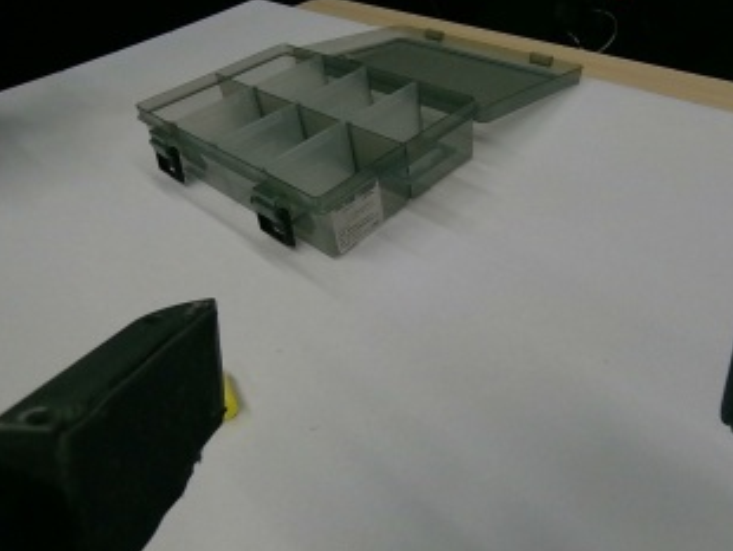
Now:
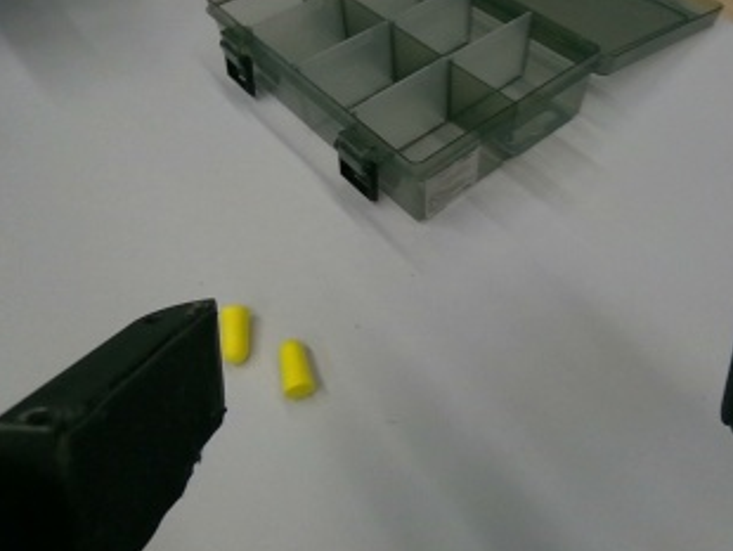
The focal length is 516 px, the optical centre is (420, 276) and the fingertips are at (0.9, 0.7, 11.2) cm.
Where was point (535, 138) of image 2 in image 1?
[432, 176]
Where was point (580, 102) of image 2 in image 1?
[471, 149]
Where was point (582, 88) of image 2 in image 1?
[468, 136]
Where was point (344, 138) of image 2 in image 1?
[257, 192]
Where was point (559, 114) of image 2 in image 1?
[446, 150]
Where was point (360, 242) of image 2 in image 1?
[281, 282]
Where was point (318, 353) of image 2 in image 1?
[241, 380]
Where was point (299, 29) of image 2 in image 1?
[220, 121]
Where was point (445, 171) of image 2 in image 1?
[349, 205]
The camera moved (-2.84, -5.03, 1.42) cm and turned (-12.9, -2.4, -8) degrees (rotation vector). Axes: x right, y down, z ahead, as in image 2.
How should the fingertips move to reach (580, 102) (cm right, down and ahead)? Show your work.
In image 1: (471, 149)
Lens distortion: small
Corrected for the turn = (471, 149) rotated by (12.9, 2.4, 8) degrees = (526, 26)
Shift in y = 26 - 102 = -76 px
Pixels from centre = 26 - 276 = -250 px
Depth = (focal length × move down - pixels from centre × move ahead) / shift = (516 × (-5.03) - (-250) × 1.42) / (-76) = (-2595.48 - (-355)) / (-76) = -2240.48 / (-76) = 29.5 cm
Right of the camera = (x - centre x) × depth / focal length = (580 - 420) × 29.5 / 516 = 9.1 cm
Down from the camera = (y - centre y) × depth / focal length = (102 - 276) × 29.5 / 516 = -9.9 cm
From the fingertips = (right, down, depth) - fingertips = (9.1, -9.9, 29.5) - (0.9, 0.7, 11.2) = (8.2, -10.6, 18.3) cm
Would the fingertips close on that exact spot? no
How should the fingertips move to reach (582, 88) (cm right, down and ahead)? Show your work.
In image 1: (468, 136)
Lens distortion: small
Corrected for the turn = (468, 136) rotated by (12.9, 2.4, 8) degrees = (525, 11)
Shift in y = 11 - 88 = -77 px
Pixels from centre = 11 - 276 = -265 px
Depth = (focal length × move down - pixels from centre × move ahead) / shift = (516 × (-5.03) - (-265) × 1.42) / (-77) = (-2595.48 - (-376.3)) / (-77) = -2219.18 / (-77) = 28.8 cm
Right of the camera = (x - centre x) × depth / focal length = (582 - 420) × 28.8 / 516 = 9.0 cm
Down from the camera = (y - centre y) × depth / focal length = (88 - 276) × 28.8 / 516 = -10.5 cm
From the fingertips = (right, down, depth) - fingertips = (9.0, -10.5, 28.8) - (0.9, 0.7, 11.2) = (8.1, -11.2, 17.6) cm
Would the fingertips close on that exact spot? no
